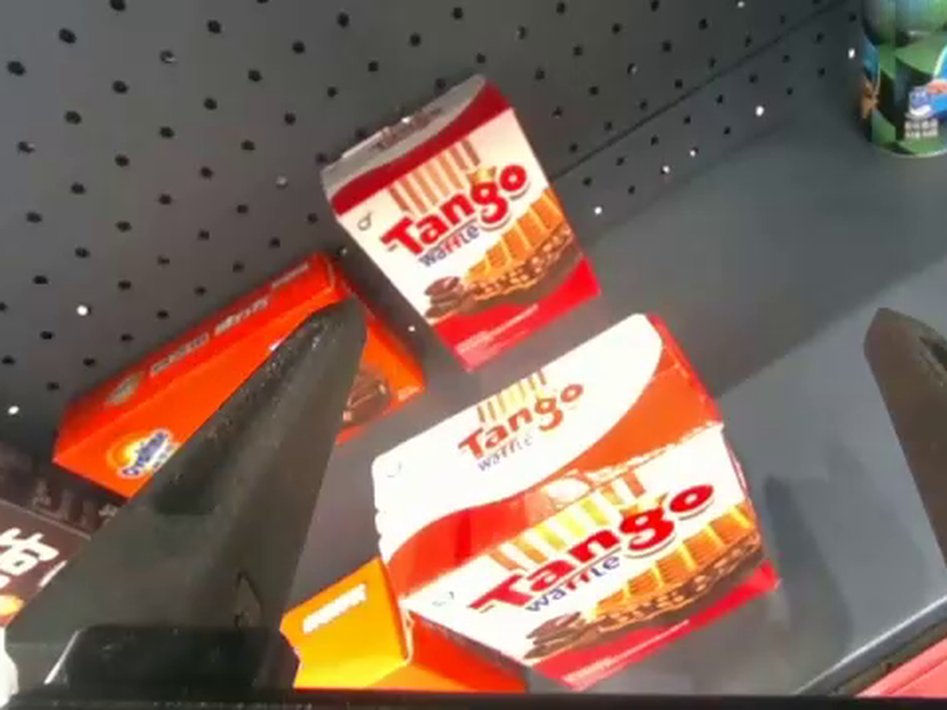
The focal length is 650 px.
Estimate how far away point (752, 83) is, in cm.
41.0
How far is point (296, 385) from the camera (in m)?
0.098
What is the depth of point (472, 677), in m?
0.235
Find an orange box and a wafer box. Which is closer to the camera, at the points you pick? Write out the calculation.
Orange box: pixel (364, 647), depth: about 20.4 cm
Wafer box: pixel (567, 521), depth: about 17.4 cm
Depths: 17.4 < 20.4
Answer: wafer box
